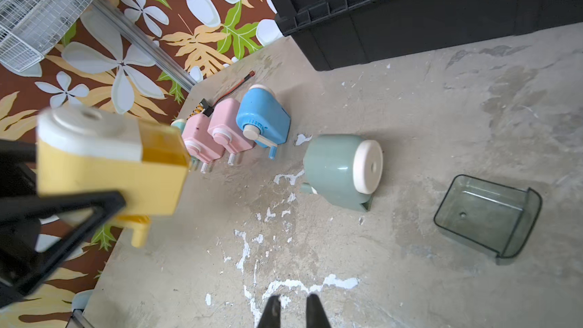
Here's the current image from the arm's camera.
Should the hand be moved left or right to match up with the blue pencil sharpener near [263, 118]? left
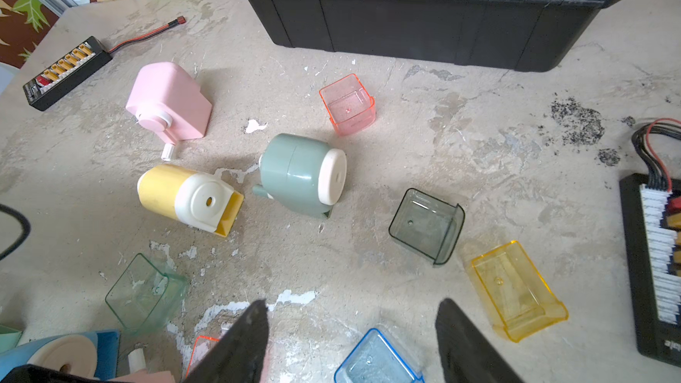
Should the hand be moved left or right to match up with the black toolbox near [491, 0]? right
